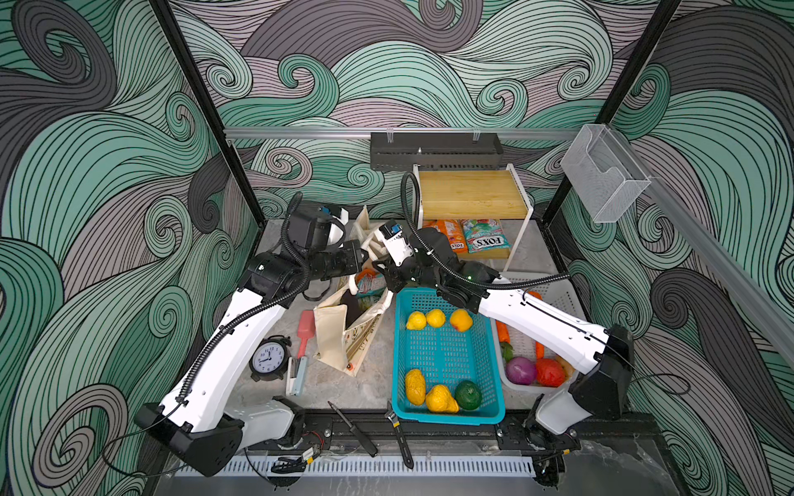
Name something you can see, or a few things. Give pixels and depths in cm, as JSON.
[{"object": "teal plastic basket", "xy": [477, 347], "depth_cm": 86.3}, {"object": "teal Fox's candy bag", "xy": [481, 234], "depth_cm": 93.0}, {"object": "green avocado", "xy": [467, 394], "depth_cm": 76.1}, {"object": "yellow starfruit", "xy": [416, 386], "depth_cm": 77.7}, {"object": "yellow orange peach", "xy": [461, 320], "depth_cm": 90.3}]
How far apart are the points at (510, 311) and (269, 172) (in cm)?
96.5
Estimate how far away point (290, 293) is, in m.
0.425
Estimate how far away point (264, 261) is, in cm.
44.8
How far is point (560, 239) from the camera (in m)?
1.193
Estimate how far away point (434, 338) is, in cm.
91.6
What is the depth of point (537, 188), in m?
1.171
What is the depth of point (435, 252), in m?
0.519
